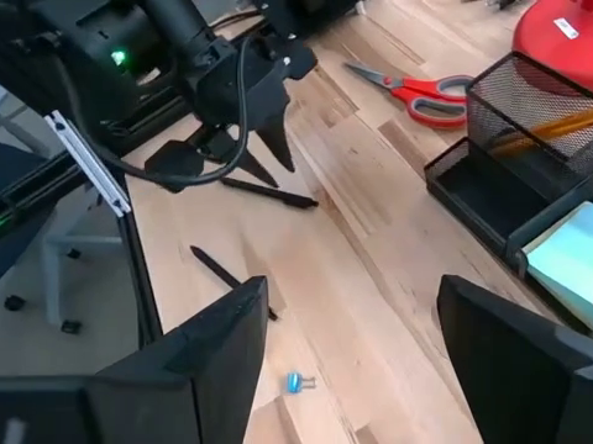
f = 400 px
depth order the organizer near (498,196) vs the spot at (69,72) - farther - The organizer near (498,196)
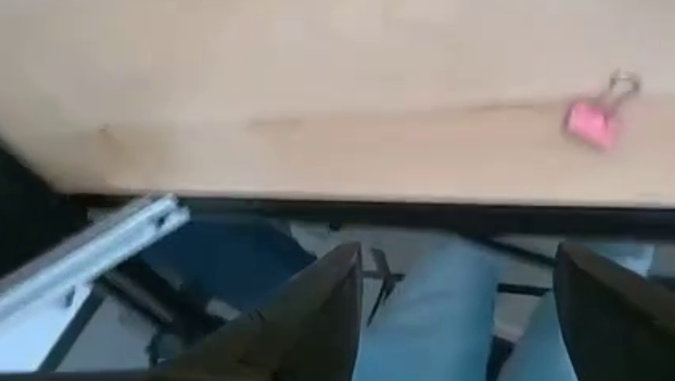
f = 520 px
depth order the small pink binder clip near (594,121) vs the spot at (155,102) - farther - The spot at (155,102)
